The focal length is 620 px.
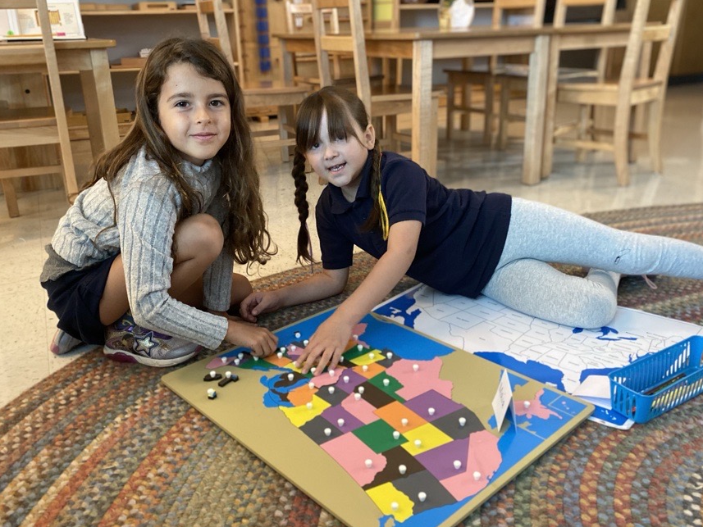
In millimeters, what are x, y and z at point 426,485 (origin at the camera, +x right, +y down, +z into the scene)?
(104, 308, 872)

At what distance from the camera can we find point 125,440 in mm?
1034

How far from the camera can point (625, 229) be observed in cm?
201

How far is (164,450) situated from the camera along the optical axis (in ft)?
3.30

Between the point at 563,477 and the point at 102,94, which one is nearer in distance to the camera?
the point at 563,477

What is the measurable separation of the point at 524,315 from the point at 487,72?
7.13 ft

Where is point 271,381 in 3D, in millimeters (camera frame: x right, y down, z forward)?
(-146, 214, 1137)

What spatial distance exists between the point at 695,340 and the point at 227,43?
194cm

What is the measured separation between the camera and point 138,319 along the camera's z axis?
3.61ft

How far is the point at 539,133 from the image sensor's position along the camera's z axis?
2.66 metres

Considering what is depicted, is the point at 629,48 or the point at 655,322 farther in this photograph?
the point at 629,48

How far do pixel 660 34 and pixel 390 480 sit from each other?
248cm

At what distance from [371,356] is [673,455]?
53 centimetres

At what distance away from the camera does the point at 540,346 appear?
1268 mm

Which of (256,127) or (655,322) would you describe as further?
(256,127)

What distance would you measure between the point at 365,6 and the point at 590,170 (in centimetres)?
231

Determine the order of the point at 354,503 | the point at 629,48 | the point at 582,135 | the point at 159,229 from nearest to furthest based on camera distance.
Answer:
the point at 354,503
the point at 159,229
the point at 629,48
the point at 582,135

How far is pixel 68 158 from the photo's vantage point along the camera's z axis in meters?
2.03

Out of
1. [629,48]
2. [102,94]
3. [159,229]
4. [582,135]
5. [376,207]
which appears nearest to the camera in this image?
[159,229]

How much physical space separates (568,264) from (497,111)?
2.43 metres

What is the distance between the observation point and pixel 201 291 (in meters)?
1.40

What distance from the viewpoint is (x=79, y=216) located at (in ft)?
3.94

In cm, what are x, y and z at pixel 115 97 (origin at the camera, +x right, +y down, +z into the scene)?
(-76, -54, 199)
